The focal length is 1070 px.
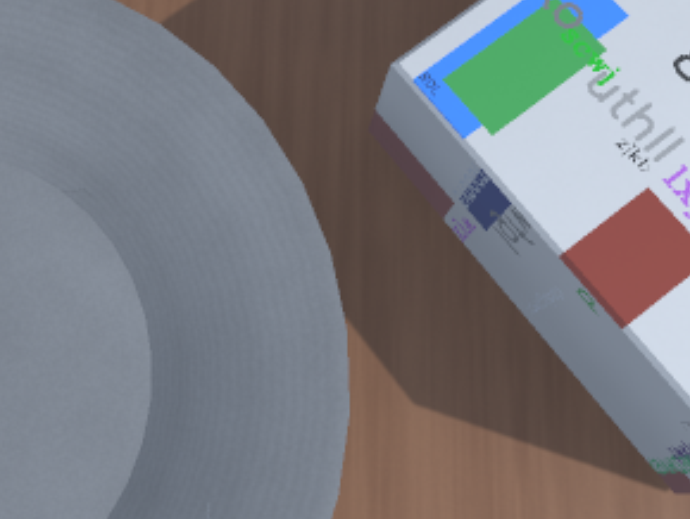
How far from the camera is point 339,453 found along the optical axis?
17.0cm

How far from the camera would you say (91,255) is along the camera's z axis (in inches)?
7.30

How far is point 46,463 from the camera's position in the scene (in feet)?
0.582

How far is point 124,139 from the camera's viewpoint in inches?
7.21

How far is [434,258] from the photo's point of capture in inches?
7.69
